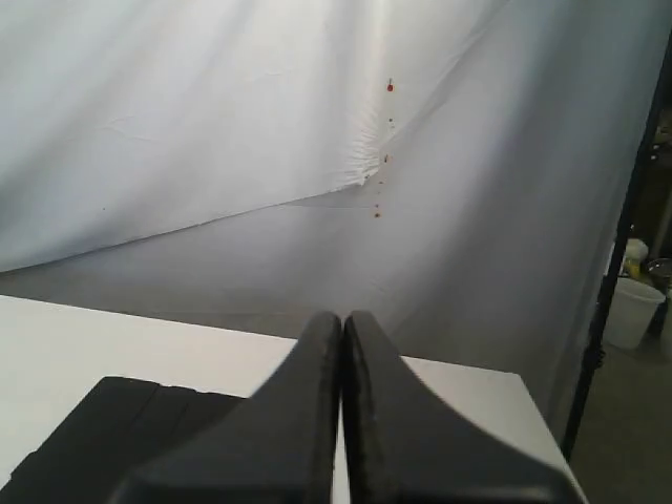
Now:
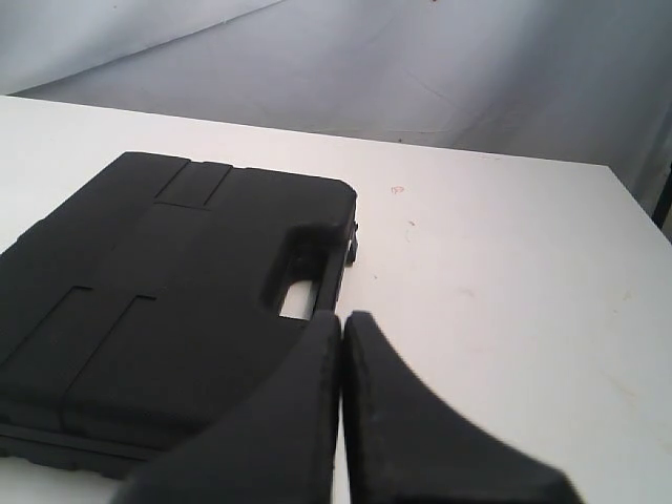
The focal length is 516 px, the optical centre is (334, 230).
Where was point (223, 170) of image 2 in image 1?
[188, 394]
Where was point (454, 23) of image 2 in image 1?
[392, 235]
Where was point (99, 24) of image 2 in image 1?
[88, 221]
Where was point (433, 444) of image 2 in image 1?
on the gripper
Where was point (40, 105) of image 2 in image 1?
[28, 307]
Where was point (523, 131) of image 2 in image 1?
[454, 324]
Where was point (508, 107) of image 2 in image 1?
[440, 303]
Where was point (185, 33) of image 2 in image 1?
[164, 231]
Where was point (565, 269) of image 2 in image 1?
hidden
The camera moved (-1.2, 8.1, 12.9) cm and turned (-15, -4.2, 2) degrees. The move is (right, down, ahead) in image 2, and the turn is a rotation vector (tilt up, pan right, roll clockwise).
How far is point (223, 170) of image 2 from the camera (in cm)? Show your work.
In image 1: (188, 394)
Lens distortion: small
With the camera's turn undone = (188, 394) rotated by (15, 4.2, -2) degrees = (237, 256)
Shift in y = 256 − 170 = 86 px
Pixels from centre = 256 − 230 = 26 px
Depth = (focal length × move down − pixels from centre × move ahead) / shift = (516 × 8.1 − 26 × 12.9) / 86 = (4179.6 − 335.4) / 86 = 3844.2 / 86 = 44.7 cm
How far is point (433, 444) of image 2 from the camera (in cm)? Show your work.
In image 1: it moves with the camera, so can't triangulate
Depth by eye ≈ 6.2 cm
